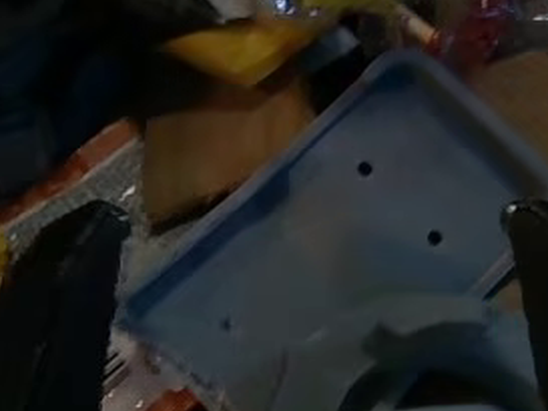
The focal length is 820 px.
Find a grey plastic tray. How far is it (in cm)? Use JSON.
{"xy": [388, 197], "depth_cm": 16.6}
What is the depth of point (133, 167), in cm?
20.4
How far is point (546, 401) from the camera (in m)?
0.10
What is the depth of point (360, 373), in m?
0.13
